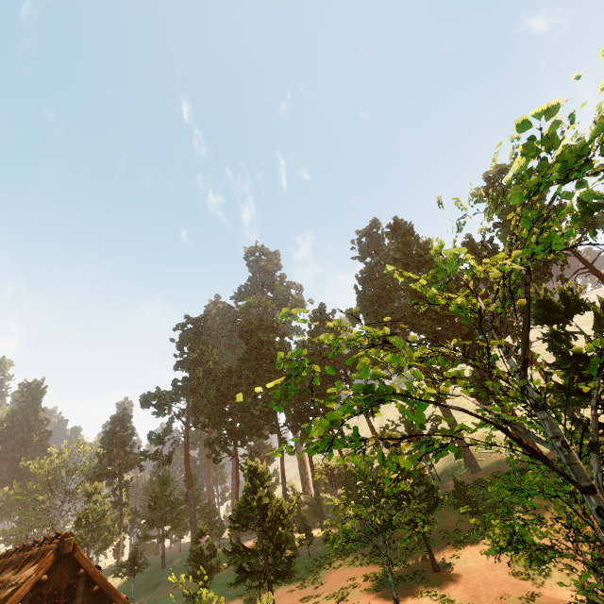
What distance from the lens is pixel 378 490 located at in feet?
54.6

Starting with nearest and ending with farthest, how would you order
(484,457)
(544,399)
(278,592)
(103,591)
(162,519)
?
1. (544,399)
2. (103,591)
3. (278,592)
4. (484,457)
5. (162,519)

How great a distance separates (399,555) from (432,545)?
2834mm

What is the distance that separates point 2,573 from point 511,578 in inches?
1126

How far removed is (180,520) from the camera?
44281 mm

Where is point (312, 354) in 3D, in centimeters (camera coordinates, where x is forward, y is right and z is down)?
(4541, 163, 788)

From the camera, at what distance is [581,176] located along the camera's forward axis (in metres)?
5.74

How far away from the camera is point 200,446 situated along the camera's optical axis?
7981 centimetres

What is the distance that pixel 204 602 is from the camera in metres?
7.99

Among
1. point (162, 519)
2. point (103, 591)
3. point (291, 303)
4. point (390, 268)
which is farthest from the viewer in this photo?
point (291, 303)

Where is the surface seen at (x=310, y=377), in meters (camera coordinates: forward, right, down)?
(42.00, 1.12, 10.57)

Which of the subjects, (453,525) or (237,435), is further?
(237,435)

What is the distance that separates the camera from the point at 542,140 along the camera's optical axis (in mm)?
5551

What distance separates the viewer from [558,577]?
1661cm

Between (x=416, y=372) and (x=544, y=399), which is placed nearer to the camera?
(x=416, y=372)

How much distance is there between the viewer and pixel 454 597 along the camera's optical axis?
1675 cm

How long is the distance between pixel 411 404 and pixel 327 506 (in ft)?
165

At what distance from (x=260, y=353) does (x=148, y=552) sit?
169 ft

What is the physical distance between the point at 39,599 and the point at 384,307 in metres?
43.0

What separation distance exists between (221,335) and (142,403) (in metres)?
22.3

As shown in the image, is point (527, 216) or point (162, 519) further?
point (162, 519)

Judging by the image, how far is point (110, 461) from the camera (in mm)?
51406

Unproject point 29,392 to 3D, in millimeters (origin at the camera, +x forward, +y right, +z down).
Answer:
(74812, -67448, 22327)
